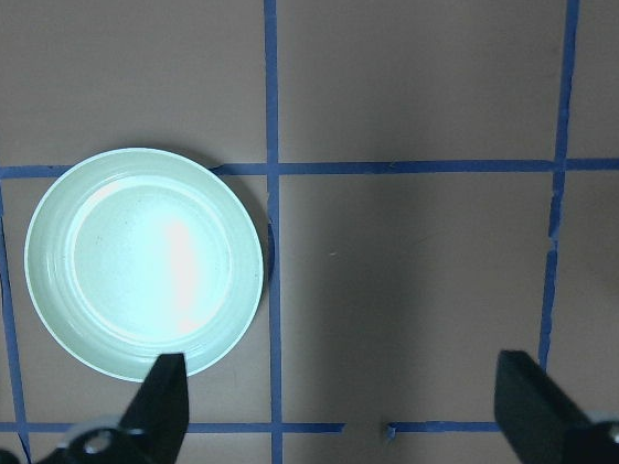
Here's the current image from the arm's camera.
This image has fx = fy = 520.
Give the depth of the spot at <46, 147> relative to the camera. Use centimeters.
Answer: Estimated at 42.9 cm.
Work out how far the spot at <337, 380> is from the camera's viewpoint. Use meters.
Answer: Roughly 0.462 m from the viewpoint.
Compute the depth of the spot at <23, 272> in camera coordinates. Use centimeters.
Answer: Roughly 44.7 cm.
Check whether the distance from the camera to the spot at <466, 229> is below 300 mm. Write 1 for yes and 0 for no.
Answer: 0
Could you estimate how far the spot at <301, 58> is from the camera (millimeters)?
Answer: Its depth is about 416 mm.
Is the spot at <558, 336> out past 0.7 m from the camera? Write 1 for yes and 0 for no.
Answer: 0
